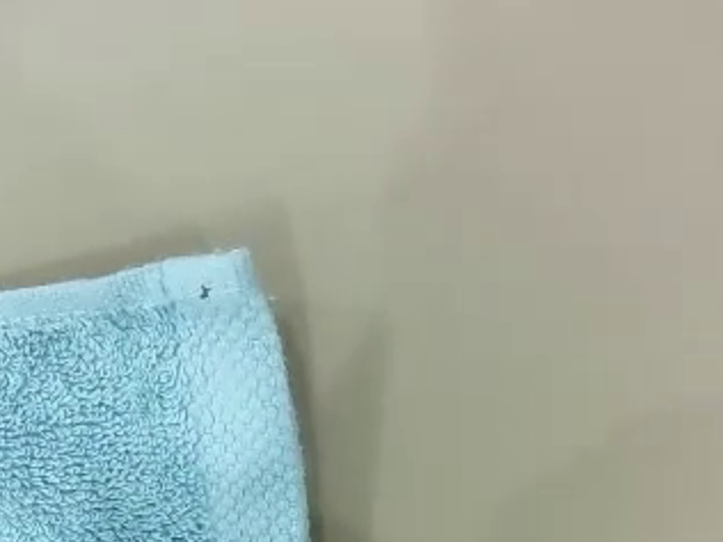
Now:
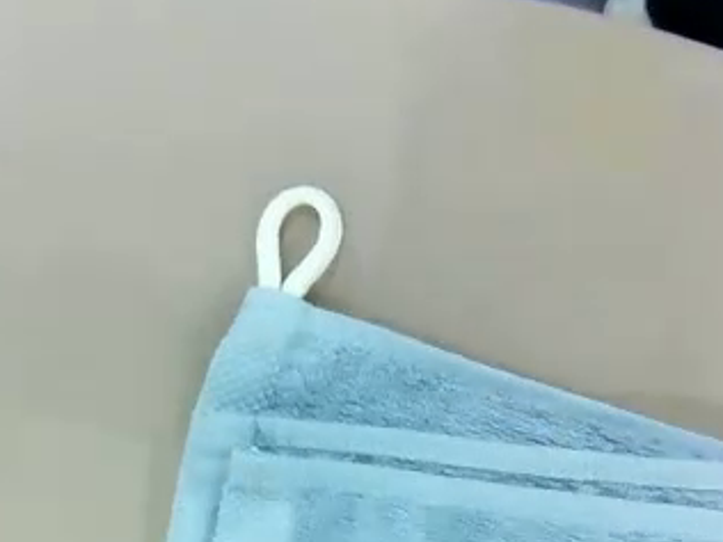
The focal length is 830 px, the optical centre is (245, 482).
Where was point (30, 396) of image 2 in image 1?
out of view
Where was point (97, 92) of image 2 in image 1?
out of view
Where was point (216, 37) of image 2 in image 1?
out of view
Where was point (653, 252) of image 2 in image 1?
out of view
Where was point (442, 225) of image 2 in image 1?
out of view
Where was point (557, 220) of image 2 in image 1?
out of view
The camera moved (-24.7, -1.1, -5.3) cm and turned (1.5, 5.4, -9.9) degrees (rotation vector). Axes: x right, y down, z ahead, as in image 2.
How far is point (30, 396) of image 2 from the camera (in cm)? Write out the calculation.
Same point in image 1: out of view, so can't triangulate
Depth by eye ≈ 23.2 cm
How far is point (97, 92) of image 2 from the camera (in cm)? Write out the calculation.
Same point in image 1: out of view, so can't triangulate
Depth by eye ≈ 21.6 cm
